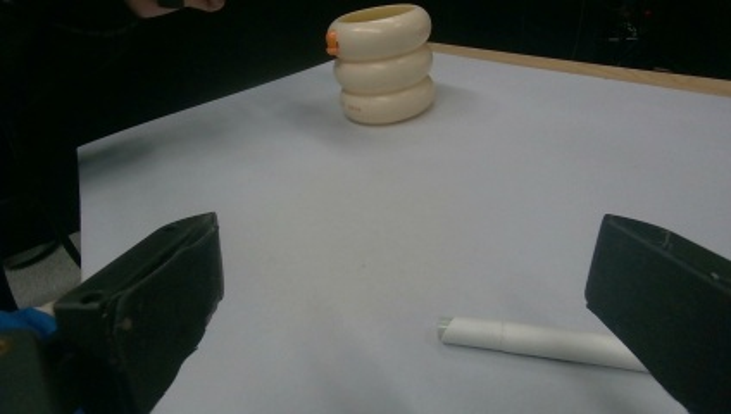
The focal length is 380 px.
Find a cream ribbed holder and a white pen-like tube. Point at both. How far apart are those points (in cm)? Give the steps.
Cream ribbed holder: pixel (376, 37), depth ≈ 33.3 cm
White pen-like tube: pixel (516, 338), depth ≈ 16.2 cm
Offset in the image plane ≈ 21.5 cm
Depth offset = 33.3 − 16.2 = 17.1 cm
Straight-line distance = √(offset in the image plane² + depth offset²) = √(21.5² + 17.1²) = 27.5 cm
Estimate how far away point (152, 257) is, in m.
0.07
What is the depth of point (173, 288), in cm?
6.7
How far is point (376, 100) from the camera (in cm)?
36.8
